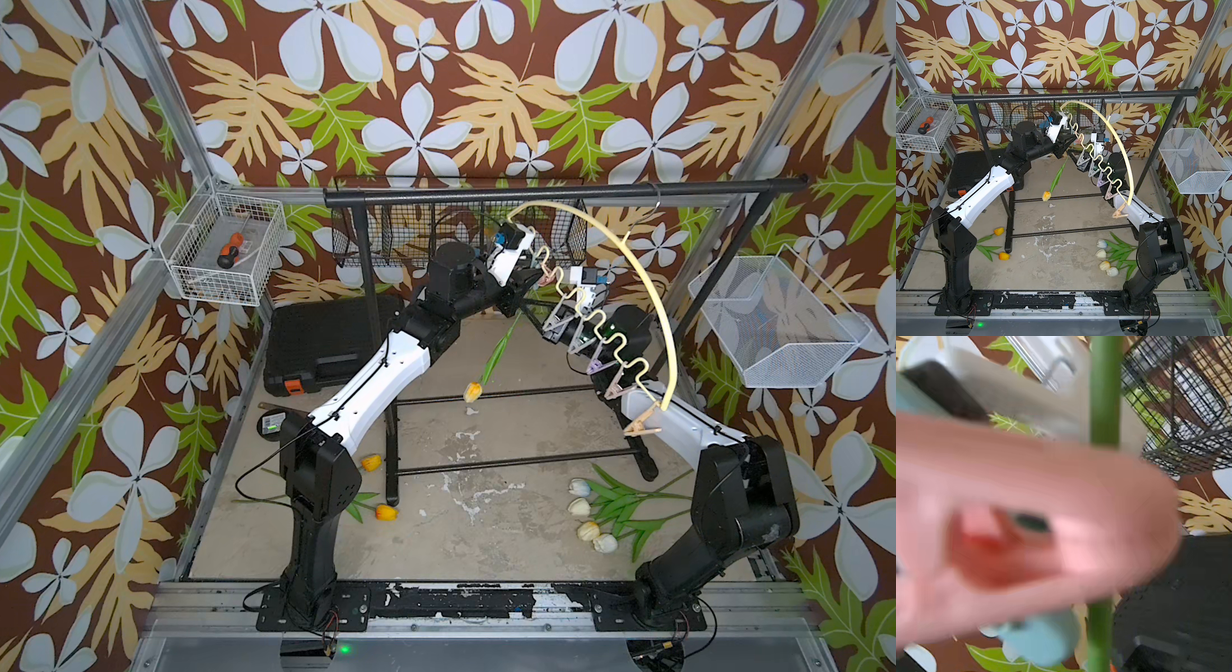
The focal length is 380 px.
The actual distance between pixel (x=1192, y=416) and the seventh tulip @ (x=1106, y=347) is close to fifty-four centimetres.
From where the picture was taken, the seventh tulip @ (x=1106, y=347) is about five centimetres away.
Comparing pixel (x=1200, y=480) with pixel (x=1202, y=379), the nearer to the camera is pixel (x=1202, y=379).
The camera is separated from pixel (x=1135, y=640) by sixty centimetres.
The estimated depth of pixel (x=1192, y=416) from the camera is fifty-five centimetres.
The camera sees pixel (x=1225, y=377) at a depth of forty-four centimetres.
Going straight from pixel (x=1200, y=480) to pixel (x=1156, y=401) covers seventeen centimetres.
